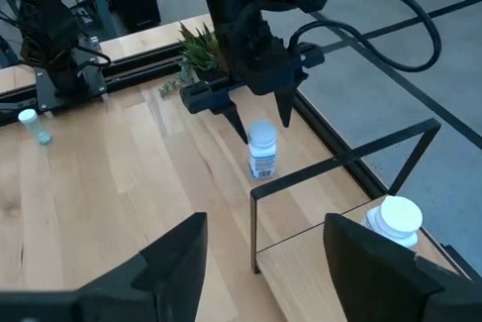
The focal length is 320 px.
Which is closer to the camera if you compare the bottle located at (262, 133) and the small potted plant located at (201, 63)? The bottle.
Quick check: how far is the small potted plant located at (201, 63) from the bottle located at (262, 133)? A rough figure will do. 21 cm.
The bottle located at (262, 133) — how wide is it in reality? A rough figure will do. 4 cm.
